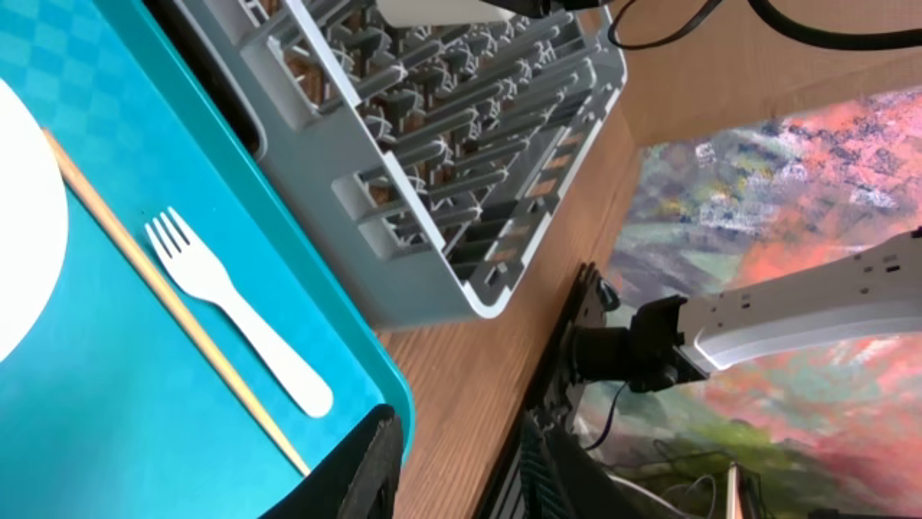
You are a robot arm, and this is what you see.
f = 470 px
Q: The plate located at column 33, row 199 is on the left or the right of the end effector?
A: left
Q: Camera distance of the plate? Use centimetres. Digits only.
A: 20.6
